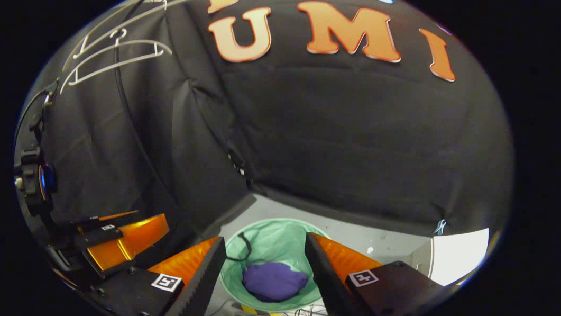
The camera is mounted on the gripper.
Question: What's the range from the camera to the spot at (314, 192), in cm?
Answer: 98.3 centimetres

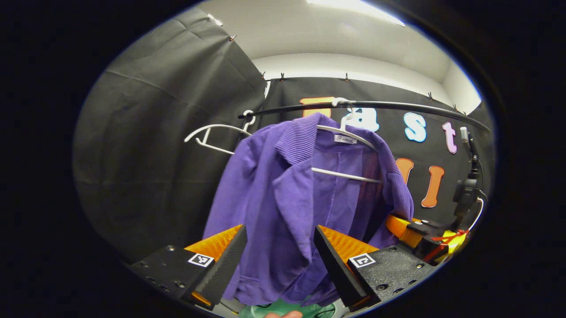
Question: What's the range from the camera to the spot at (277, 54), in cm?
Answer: 153.2 centimetres

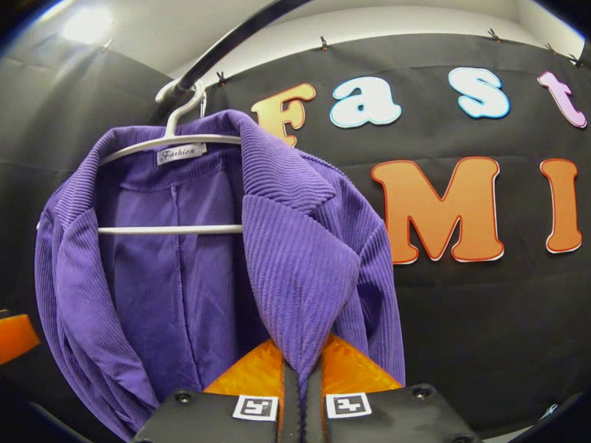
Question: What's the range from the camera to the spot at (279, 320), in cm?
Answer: 11.1 centimetres

